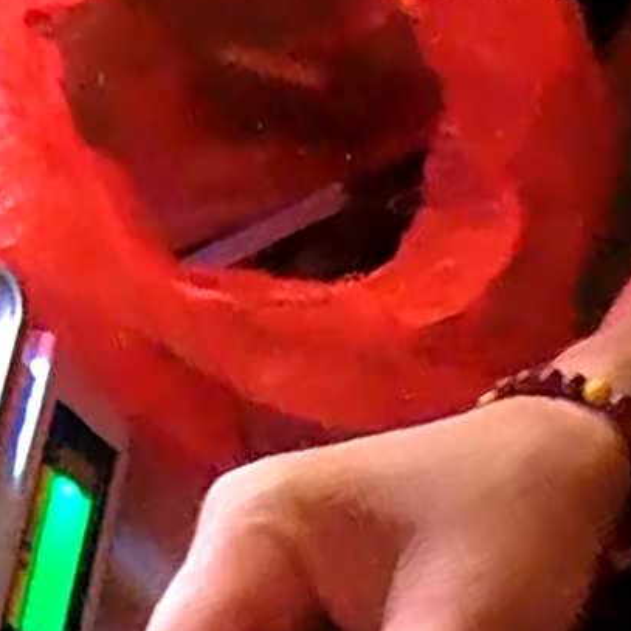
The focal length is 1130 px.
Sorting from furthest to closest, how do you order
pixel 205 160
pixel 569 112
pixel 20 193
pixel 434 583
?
pixel 205 160, pixel 569 112, pixel 20 193, pixel 434 583

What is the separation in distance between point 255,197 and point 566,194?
172 mm

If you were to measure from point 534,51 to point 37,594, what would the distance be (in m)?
0.252

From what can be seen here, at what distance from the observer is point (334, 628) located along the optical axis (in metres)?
0.190

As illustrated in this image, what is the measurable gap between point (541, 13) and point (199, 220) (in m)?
0.202

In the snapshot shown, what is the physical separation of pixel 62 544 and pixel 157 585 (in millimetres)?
73

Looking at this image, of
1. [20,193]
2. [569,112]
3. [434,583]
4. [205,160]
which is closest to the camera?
[434,583]

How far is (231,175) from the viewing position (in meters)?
0.565

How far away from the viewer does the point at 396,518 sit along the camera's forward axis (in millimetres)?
199

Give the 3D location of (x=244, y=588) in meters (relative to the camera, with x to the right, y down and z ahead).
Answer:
(-0.012, 0.046, 0.188)

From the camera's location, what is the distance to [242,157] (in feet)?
1.855

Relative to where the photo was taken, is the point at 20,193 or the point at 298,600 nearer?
the point at 298,600

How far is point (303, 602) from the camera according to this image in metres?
0.191

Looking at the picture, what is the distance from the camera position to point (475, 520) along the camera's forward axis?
19.9 cm

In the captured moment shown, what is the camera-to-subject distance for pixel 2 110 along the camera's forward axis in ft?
0.945

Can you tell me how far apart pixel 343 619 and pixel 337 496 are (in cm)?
2.2

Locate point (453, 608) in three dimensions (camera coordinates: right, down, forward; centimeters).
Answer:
(2.3, 4.9, 18.5)

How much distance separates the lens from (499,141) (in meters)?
0.424

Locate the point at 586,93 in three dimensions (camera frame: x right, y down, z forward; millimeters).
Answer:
(103, -84, 437)

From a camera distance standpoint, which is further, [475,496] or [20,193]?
[20,193]

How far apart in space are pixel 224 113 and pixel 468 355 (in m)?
0.169

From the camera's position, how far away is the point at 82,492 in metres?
0.380
